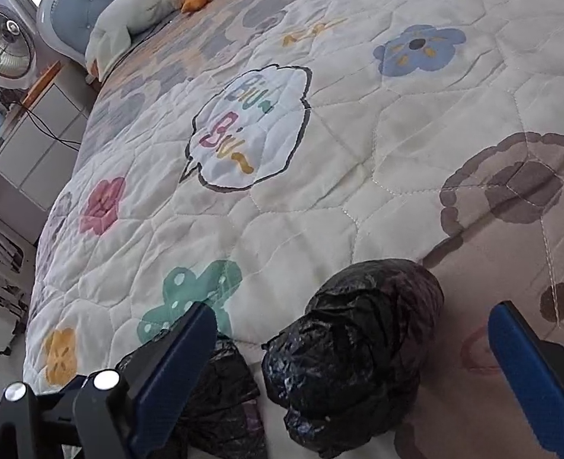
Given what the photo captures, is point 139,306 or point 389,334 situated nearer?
point 389,334

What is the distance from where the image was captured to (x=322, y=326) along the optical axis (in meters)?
0.11

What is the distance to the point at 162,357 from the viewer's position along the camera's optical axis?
0.307 feet

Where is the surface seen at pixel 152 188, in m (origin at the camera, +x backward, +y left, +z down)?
(-0.354, 0.134, -0.039)

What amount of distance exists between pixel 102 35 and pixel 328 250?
5.290ft

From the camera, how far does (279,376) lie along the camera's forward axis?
121 millimetres

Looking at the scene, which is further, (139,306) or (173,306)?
(139,306)

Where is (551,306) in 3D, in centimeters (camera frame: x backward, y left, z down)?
(-12.0, -11.0, 3.5)

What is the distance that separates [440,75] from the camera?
0.23m

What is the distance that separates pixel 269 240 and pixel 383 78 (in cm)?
15.7

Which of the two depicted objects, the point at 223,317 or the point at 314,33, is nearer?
the point at 223,317

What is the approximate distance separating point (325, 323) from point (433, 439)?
73 millimetres

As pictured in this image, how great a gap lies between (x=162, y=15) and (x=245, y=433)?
1.52 metres

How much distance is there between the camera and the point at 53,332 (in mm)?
308

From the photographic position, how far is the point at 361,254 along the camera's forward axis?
0.19 metres

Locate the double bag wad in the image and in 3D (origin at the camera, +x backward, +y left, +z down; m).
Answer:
(215, 406), at (-0.172, 0.038, 0.091)

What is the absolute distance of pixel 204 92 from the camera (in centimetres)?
42.7

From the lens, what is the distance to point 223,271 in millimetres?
242
